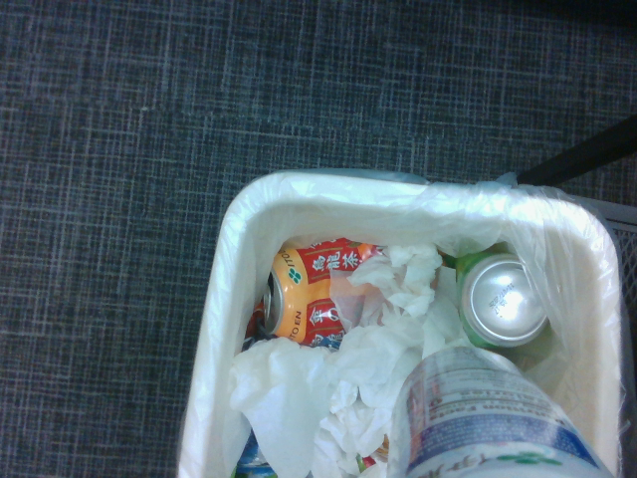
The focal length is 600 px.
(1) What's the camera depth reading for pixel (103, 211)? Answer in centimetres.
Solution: 66.6cm
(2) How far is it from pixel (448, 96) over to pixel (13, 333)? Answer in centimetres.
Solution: 54.5cm
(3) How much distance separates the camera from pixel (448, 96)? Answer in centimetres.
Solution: 68.9cm
